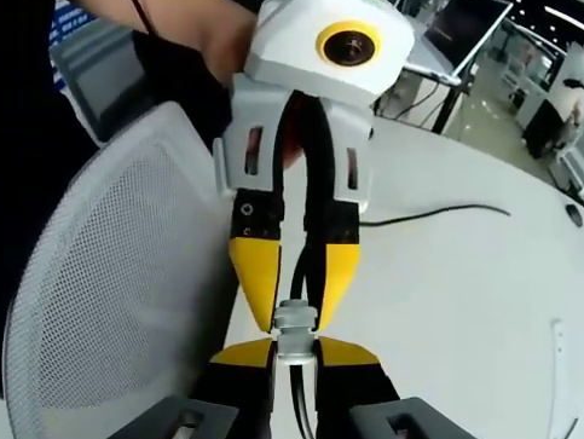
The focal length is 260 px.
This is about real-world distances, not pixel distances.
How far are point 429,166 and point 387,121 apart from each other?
5.78 inches

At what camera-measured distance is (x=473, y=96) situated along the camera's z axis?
263.3 cm

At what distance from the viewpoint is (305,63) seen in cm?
9.9

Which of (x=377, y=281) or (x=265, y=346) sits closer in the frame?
(x=265, y=346)

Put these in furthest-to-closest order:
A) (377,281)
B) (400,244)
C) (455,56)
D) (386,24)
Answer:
(455,56) → (400,244) → (377,281) → (386,24)

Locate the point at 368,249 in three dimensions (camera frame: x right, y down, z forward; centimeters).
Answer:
(10.1, 4.0, 32.7)

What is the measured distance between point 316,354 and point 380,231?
271mm

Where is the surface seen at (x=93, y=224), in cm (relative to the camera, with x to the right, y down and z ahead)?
(-18.3, 0.5, 18.5)

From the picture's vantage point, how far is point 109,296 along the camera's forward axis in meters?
0.194

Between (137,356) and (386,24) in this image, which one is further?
(137,356)

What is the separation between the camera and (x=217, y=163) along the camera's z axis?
11.6 cm

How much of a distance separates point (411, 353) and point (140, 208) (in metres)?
0.345

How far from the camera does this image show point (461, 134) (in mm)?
1943

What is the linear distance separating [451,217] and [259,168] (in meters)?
0.388

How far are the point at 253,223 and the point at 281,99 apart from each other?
0.216 ft

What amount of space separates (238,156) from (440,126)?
734mm

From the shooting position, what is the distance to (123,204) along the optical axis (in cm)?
21.6

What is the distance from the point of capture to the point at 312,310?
0.380ft

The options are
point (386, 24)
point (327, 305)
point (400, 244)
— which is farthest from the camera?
point (400, 244)

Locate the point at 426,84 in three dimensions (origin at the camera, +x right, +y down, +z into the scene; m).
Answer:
(0.978, -0.974, 1.480)

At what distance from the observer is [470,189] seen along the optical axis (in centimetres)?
42.6

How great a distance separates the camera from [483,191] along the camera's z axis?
42.8 centimetres

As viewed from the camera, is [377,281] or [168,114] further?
[377,281]
